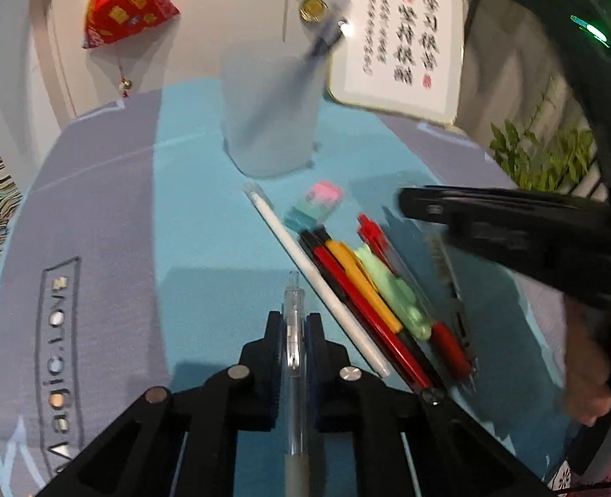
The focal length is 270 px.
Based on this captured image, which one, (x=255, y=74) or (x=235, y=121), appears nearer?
(x=255, y=74)

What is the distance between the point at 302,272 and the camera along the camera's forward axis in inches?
6.14

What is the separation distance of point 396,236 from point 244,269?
10.6cm

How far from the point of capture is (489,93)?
0.579 meters

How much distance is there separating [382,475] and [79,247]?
21.5 cm

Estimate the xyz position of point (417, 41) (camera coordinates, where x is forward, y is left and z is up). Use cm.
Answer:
(25.6, -15.1, 27.6)

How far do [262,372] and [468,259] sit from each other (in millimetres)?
174

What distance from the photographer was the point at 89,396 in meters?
0.092

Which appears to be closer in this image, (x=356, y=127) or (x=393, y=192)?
(x=393, y=192)

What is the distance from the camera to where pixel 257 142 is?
177 mm

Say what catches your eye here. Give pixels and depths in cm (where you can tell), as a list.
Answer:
- red ornament (126,6)
- clear pen (295,396)
- red pen (366,309): 13.7 cm
- white pen (319,283): 14.8 cm

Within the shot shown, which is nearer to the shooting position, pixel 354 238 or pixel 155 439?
pixel 155 439

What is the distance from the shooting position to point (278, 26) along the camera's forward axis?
0.439 metres

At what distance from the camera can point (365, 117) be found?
0.952 ft

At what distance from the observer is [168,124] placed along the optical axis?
0.806ft

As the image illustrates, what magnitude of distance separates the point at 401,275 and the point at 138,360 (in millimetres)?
159

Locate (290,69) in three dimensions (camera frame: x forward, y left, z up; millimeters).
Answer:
(136, 8, 108)

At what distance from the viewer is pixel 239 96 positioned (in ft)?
0.496
